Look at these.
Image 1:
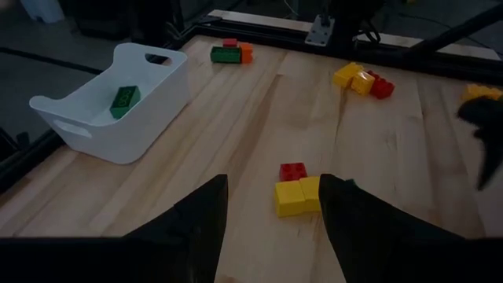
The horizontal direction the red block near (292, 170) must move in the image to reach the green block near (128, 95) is left.
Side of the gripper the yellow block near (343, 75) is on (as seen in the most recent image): right
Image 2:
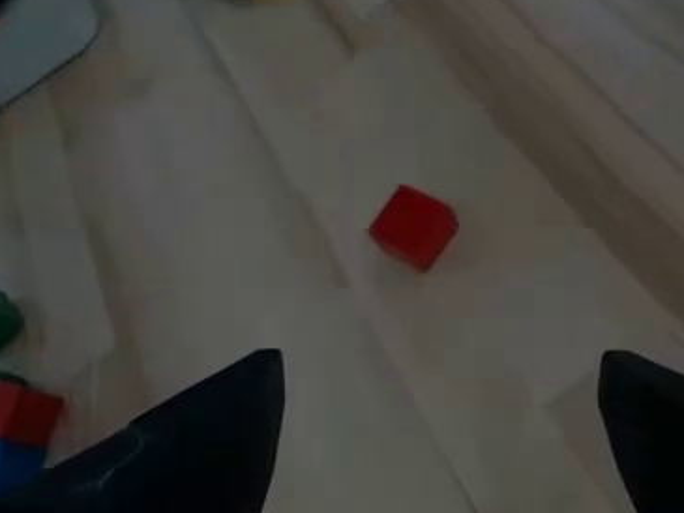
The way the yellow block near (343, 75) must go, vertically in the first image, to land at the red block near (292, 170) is down.
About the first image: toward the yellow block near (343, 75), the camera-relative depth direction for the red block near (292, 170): farther
